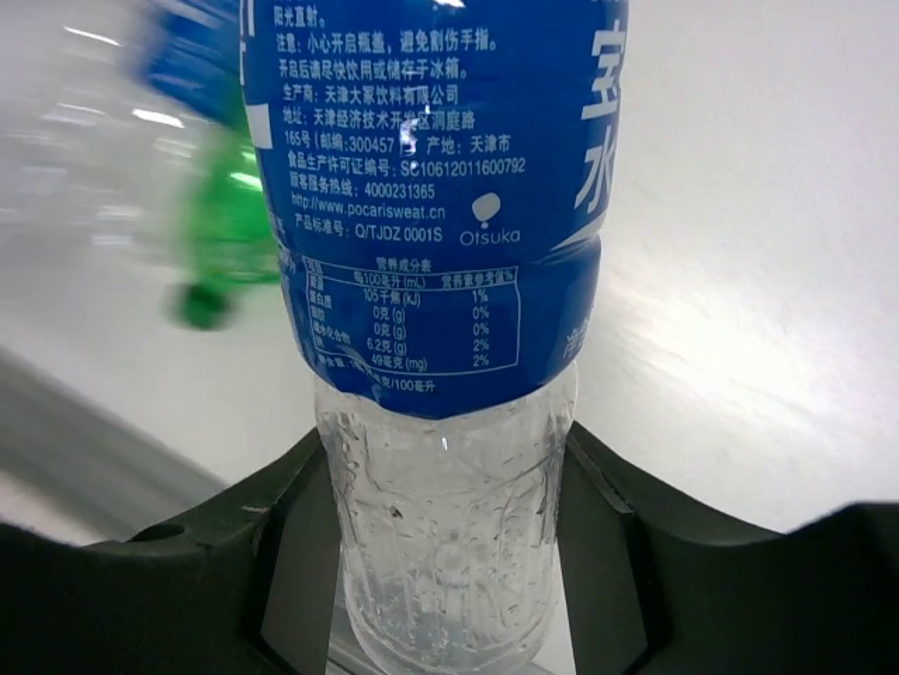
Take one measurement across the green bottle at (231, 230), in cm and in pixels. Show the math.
Real size ≈ 12.0 cm
Edges: (227, 320), (237, 129)
Size in the image = sqrt((237 - 227)^2 + (320 - 129)^2) = 191 px
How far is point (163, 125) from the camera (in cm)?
37.1
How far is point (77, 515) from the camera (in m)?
0.399
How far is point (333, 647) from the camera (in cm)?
35.8
